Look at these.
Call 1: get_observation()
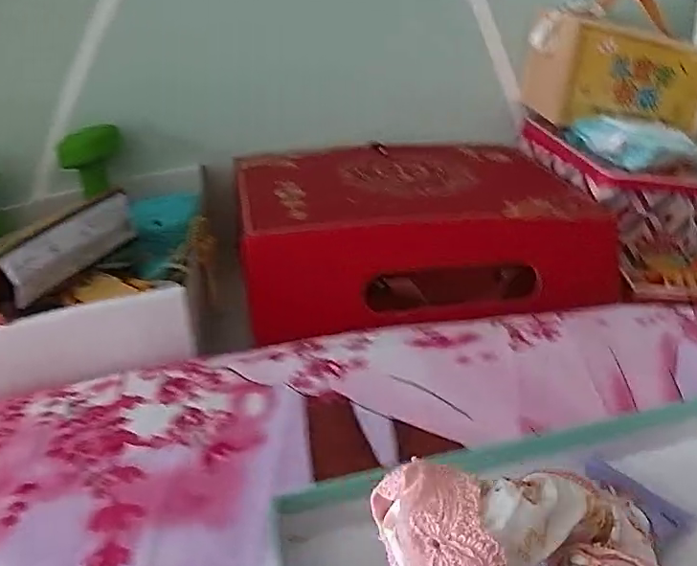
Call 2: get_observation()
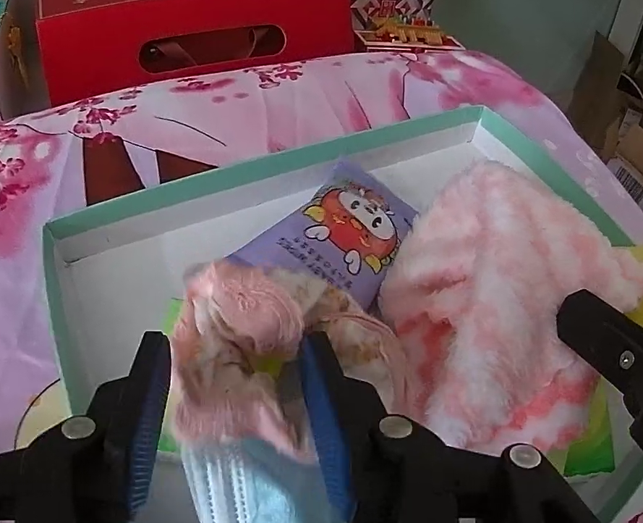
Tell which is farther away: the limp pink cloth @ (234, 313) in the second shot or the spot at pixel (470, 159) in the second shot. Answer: The spot at pixel (470, 159) in the second shot
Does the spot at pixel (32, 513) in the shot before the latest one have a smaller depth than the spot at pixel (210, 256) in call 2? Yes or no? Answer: No
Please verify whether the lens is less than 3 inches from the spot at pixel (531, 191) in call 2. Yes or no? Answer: No
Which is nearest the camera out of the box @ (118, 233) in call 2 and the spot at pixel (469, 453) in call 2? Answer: The spot at pixel (469, 453) in call 2
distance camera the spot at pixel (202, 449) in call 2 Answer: 4.5 inches
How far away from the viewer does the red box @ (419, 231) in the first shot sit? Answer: 18.4 inches
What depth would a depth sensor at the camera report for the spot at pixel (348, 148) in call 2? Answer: 9.8 inches
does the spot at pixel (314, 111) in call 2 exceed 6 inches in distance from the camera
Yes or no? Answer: Yes
